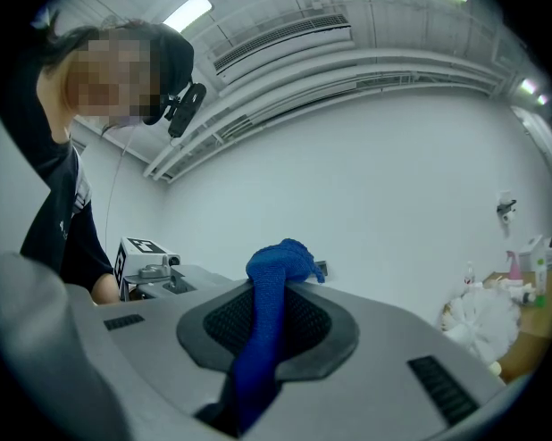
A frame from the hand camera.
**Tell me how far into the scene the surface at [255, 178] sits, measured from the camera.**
122.2 centimetres.

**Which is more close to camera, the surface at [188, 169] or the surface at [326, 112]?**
The surface at [326, 112].

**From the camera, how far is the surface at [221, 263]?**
112.9 centimetres.

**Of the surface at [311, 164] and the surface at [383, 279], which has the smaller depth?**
The surface at [383, 279].

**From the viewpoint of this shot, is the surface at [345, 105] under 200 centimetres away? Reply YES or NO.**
YES.

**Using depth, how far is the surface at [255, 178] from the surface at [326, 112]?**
101.1 centimetres.

